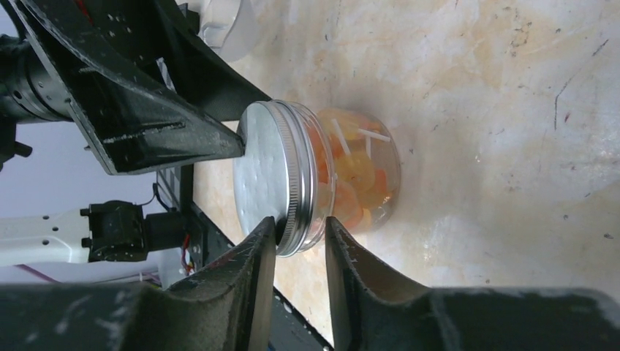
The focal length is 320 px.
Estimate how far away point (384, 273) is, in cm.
8.2
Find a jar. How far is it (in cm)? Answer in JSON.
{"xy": [317, 168], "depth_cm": 14.4}
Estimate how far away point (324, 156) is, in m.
0.149
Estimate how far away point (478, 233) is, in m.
0.143
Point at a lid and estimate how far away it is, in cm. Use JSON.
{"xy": [272, 172], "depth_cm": 15.1}
